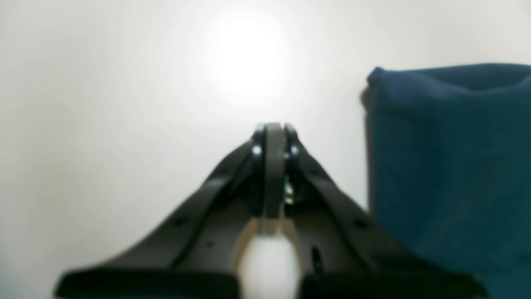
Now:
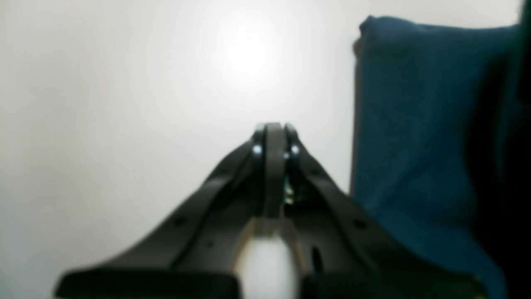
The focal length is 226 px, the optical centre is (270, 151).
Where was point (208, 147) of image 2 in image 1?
[166, 192]
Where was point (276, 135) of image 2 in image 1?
on the gripper
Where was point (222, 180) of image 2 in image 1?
on the gripper
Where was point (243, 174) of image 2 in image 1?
on the gripper
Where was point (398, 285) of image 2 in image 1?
on the gripper
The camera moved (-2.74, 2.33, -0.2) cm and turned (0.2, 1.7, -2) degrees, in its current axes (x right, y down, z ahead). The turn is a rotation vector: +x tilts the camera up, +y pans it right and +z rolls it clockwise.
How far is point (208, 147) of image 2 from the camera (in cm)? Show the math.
Same point in image 1: (166, 192)
Lens distortion: small
Corrected for the turn = (166, 192) rotated by (-0.2, -1.7, 2) degrees = (156, 190)
Parallax in x = 156 - 208 = -52 px
Pixels from centre = 156 - 270 = -114 px
Depth = (focal length × move right - pixels from centre × move ahead) / parallax = (226 × (-2.74) - (-114) × (-0.2)) / (-52) = (-619.24 - 22.8) / (-52) = -642.04 / (-52) = 12.3 cm
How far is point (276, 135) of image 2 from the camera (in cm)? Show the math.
Same point in image 1: it moves with the camera, so can't triangulate
Depth ≈ 10.0 cm
